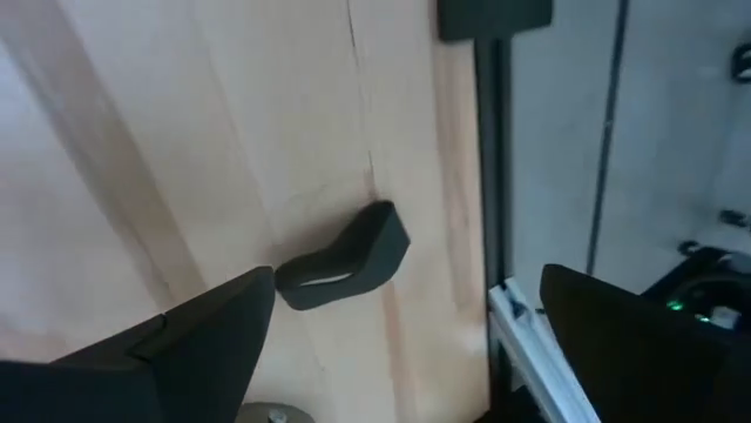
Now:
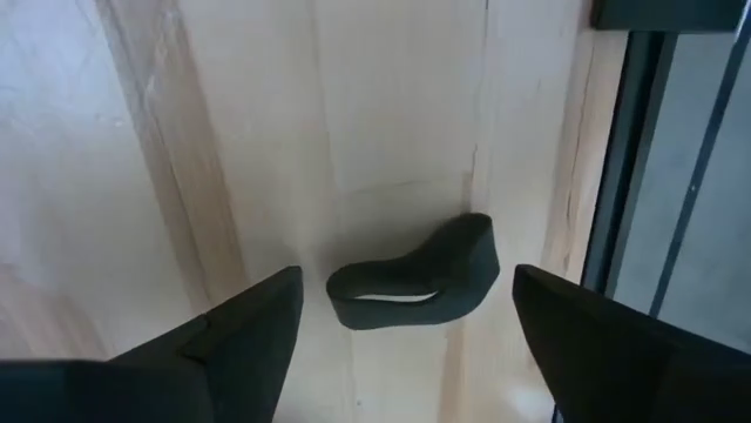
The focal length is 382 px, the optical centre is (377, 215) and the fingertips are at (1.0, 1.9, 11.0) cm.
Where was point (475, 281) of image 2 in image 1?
[389, 252]
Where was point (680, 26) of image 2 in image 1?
[511, 27]
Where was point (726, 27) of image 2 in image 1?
[545, 23]
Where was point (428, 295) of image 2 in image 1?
[356, 271]
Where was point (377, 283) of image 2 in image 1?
[312, 272]
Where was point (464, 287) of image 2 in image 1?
[381, 258]
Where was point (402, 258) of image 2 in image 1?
[328, 247]
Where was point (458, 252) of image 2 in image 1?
[371, 236]
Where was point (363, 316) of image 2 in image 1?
[306, 299]
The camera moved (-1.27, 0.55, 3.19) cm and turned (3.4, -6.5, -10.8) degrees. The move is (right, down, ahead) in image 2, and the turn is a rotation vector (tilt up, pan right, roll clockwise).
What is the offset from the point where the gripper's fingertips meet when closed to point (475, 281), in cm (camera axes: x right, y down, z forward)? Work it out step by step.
In image 1: (389, 252)
Lens distortion: small
Corrected for the turn = (389, 252) rotated by (-3.4, 6.5, 10.8) degrees = (423, 281)
Parallax in x = 423 - 475 = -52 px
Pixels from centre = 423 - 377 = 46 px
Depth = (focal length · move right - pixels from centre · move ahead) / parallax = (382 · (-1.27) - 46 · 3.19) / (-52) = (-485.14 - 146.74) / (-52) = -631.88 / (-52) = 12.2 cm
Right of the camera = (x - centre x) · depth / focal length = (475 - 377) · 12.2 / 382 = 3.1 cm
Down from the camera = (y - centre y) · depth / focal length = (281 - 215) · 12.2 / 382 = 2.1 cm
From the fingertips = (right, down, depth) - fingertips = (3.1, 2.1, 12.2) - (1.0, 1.9, 11.0) = (2.1, 0.2, 1.2) cm
Is that point where the fingertips would close? maybe
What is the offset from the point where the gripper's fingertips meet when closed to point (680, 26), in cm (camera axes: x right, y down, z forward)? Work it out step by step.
In image 1: (511, 27)
Lens distortion: small
Corrected for the turn = (511, 27) rotated by (-3.4, 6.5, 10.8) degrees = (590, 78)
Parallax in x = 590 - 680 = -90 px
Pixels from centre = 590 - 377 = 213 px
Depth = (focal length · move right - pixels from centre · move ahead) / parallax = (382 · (-1.27) - 213 · 3.19) / (-90) = (-485.14 - 679.47) / (-90) = -1164.61 / (-90) = 12.9 cm
Right of the camera ≈ 10.4 cm
Down from the camera ≈ -6.5 cm
From the fingertips = (right, down, depth) - fingertips = (10.4, -6.5, 12.9) - (1.0, 1.9, 11.0) = (9.4, -8.4, 1.9) cm
Is that point where the fingertips would close? no
